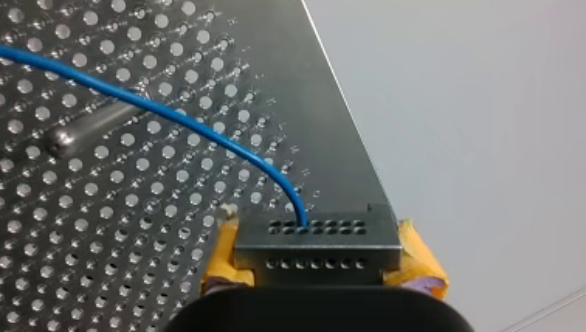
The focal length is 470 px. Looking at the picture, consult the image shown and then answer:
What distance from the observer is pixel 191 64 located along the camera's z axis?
32.8 centimetres

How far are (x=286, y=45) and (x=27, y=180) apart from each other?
0.668 ft

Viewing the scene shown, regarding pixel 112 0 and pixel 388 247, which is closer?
pixel 388 247

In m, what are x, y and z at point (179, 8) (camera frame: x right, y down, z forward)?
(-0.076, -0.105, 0.318)

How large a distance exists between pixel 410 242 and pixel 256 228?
40 millimetres

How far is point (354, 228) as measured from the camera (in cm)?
11.7

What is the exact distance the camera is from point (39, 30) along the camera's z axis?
1.020ft

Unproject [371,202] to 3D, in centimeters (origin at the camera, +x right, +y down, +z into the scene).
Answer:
(6.3, 2.9, 37.0)

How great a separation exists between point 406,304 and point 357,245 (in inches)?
1.17

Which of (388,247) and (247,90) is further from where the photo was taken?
(247,90)

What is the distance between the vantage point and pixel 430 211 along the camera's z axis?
1.542 feet

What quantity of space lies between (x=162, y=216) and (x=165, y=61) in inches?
4.44

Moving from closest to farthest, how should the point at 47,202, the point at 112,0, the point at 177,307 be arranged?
1. the point at 112,0
2. the point at 47,202
3. the point at 177,307

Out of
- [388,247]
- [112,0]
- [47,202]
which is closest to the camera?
[388,247]

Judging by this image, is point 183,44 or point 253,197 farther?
point 253,197

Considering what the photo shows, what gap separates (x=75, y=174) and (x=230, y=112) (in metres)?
0.12

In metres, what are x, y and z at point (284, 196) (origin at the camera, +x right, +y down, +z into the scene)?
(-0.007, 0.023, 0.359)

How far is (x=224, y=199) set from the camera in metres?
0.35

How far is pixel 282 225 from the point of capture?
0.12 m

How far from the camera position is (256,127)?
34.4 centimetres

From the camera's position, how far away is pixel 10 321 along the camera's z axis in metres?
0.36

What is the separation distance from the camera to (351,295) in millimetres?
85

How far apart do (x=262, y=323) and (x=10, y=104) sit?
0.31 meters
